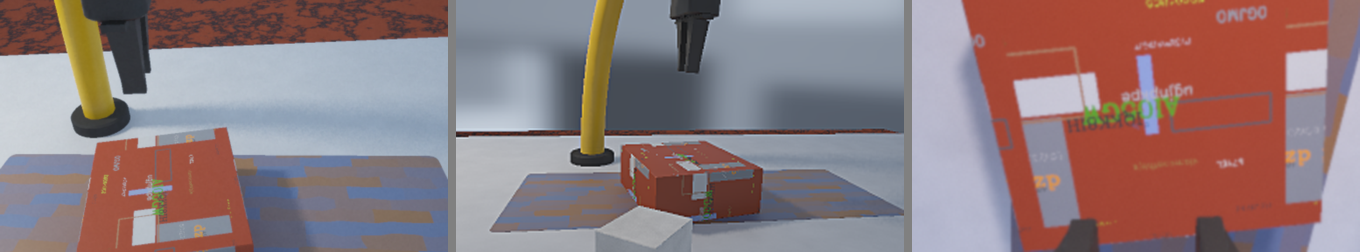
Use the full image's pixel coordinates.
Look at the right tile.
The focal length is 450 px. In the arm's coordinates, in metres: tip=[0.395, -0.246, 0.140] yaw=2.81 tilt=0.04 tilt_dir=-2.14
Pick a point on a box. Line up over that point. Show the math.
Box: at (1158, 94)
Spot straight below the gripper: (1148, 111)
Gap right in the image ≈ 0.006 m
Gap up in the image ≈ 0.010 m
Image right, in the arm's axes = (cos(yaw), sin(yaw)) = (cos(2.81), sin(2.81)) = (-0.946, 0.326)
Image up, in the arm's axes = (-sin(yaw), cos(yaw)) = (-0.326, -0.946)
Move = gap right · image right + gap up · image up = 0.006 · (-0.946, 0.326) + 0.010 · (-0.326, -0.946) = (-0.009, -0.008) m
New position = tip + move = (0.395, -0.246) + (-0.009, -0.008) = (0.386, -0.254) m
Length of the move = √((-0.009)² + (-0.008)²) = 0.012 m
Lined up already (within 0.02 m)? 0.012 < 0.02, so yes
